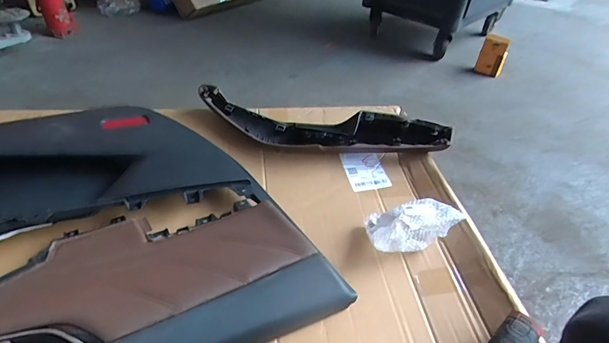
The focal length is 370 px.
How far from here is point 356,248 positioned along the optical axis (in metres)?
0.770

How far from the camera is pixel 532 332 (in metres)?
0.566

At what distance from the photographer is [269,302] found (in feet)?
2.042

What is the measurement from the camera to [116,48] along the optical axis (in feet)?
5.477

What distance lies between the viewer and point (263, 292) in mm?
624

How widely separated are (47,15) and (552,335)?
2019mm

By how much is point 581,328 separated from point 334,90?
116.8 centimetres

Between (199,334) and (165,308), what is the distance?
0.070 metres

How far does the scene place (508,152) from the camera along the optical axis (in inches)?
43.92

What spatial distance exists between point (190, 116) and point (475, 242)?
0.732 meters

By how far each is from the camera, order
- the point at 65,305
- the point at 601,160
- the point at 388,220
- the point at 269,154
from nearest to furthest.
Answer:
the point at 65,305 → the point at 388,220 → the point at 269,154 → the point at 601,160

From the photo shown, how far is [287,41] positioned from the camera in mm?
1435

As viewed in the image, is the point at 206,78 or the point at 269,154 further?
the point at 206,78

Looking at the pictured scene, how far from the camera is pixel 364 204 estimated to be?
0.885m

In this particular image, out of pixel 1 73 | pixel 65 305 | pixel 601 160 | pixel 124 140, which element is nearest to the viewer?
pixel 65 305

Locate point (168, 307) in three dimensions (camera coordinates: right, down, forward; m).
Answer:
(-0.217, 0.217, 0.597)

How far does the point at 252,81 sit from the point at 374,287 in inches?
40.02

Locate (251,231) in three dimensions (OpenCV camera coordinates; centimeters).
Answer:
(-10.3, 11.8, 72.6)

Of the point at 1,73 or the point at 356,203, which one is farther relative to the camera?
the point at 1,73

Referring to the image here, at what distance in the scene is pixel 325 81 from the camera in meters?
1.403

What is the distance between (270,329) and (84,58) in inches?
61.00

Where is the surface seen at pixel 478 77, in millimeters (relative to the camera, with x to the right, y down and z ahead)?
(680, -368, 1461)
